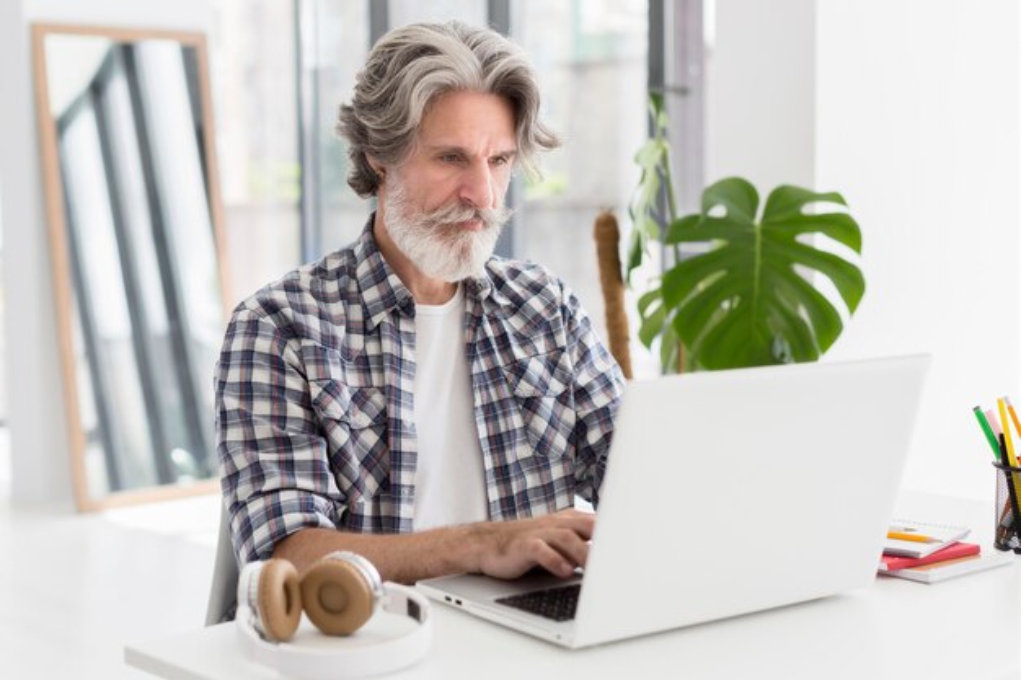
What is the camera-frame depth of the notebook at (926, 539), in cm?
175.3
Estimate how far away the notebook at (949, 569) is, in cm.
166.7
